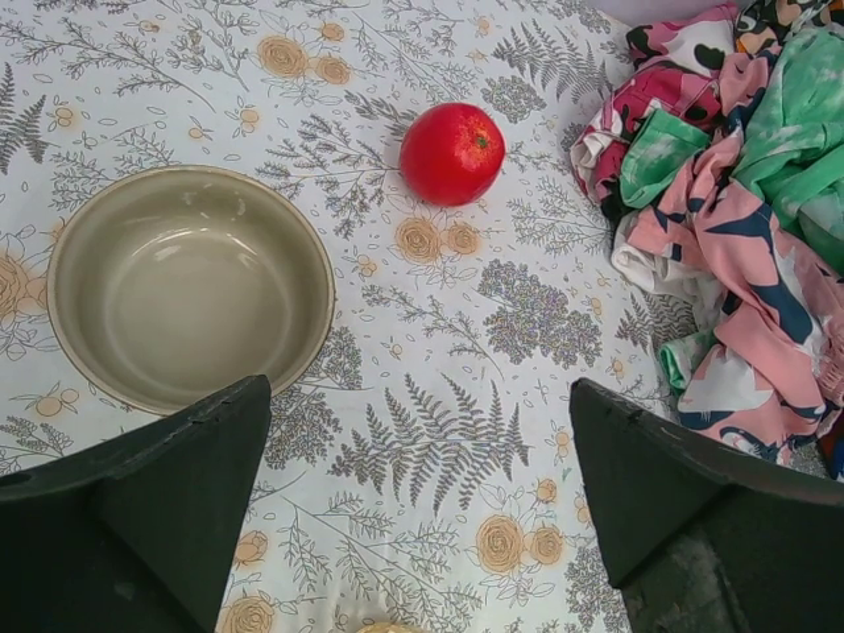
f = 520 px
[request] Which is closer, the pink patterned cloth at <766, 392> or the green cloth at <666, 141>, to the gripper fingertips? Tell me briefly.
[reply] The answer is the pink patterned cloth.
